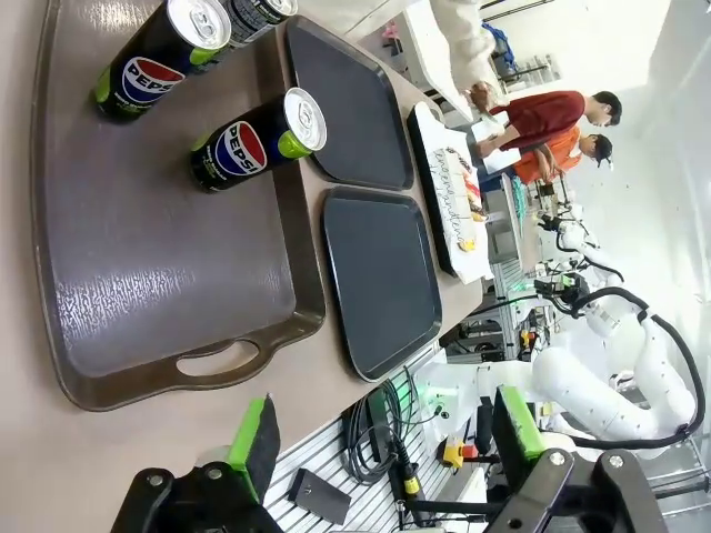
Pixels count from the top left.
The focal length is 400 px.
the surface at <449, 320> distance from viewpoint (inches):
32.8
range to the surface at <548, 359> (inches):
32.5
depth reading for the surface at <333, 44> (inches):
23.5
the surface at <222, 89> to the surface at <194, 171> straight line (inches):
4.5
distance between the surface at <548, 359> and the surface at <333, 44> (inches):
30.6
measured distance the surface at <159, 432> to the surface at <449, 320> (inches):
26.2
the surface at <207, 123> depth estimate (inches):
13.8
